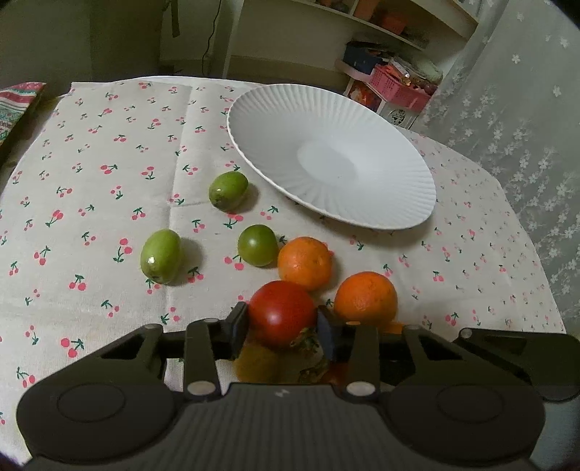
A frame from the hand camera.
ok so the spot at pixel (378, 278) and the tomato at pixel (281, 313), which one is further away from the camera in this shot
The spot at pixel (378, 278).
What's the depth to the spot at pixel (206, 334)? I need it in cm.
9.2 cm.
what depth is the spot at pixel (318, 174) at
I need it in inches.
9.8 in.
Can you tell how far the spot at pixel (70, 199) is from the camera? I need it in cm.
17.0 cm.
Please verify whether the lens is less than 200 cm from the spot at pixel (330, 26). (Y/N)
Y.
